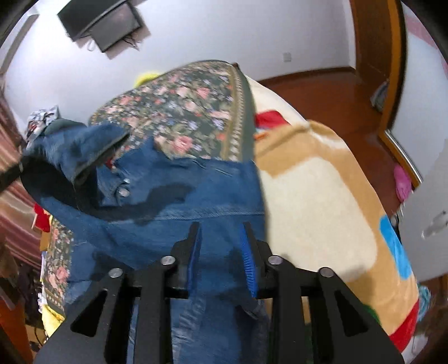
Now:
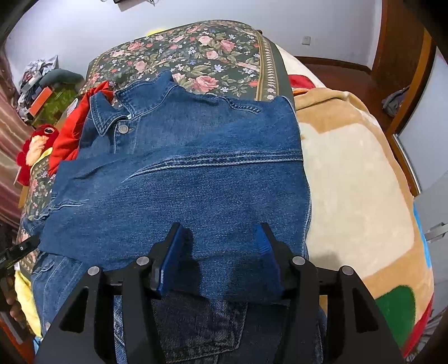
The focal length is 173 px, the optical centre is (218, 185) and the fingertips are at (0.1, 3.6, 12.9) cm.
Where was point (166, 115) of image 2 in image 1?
[154, 179]
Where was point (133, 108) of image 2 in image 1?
[129, 173]
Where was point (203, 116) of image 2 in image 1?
[181, 178]
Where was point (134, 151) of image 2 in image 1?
[135, 211]
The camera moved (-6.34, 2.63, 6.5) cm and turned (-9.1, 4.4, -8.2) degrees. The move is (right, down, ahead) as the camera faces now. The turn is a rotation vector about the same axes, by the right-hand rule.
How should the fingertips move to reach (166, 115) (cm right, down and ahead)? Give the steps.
In image 1: (154, 179)
Lens distortion: small
With the camera's turn undone = (154, 179) rotated by (9.1, -4.4, 8.2) degrees = (140, 140)
Shift in x = 140 − 166 = -26 px
Pixels from centre = 140 − 218 = -78 px
Depth = (focal length × move right − pixels from centre × move ahead) ÷ shift = (173 × (-6.34) − (-78) × 6.5) ÷ (-26) = (-1096.82 − (-507)) ÷ (-26) = -589.82 ÷ (-26) = 22.7 cm
Right of the camera ≈ -7.5 cm
Down from the camera ≈ -10.1 cm
From the fingertips = (right, down, depth) − fingertips = (-7.5, -10.1, 22.7) − (0.1, 3.6, 12.9) = (-7.6, -13.7, 9.8) cm
Is that point where the fingertips would close? no
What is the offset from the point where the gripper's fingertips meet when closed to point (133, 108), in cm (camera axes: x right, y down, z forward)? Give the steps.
In image 1: (129, 173)
Lens distortion: too large to triangulate
Estimated depth ≈ 24.8 cm
Right of the camera ≈ -14.5 cm
Down from the camera ≈ -13.1 cm
From the fingertips = (right, down, depth) − fingertips = (-14.5, -13.1, 24.8) − (0.1, 3.6, 12.9) = (-14.6, -16.7, 11.9) cm
Is that point where the fingertips would close? no
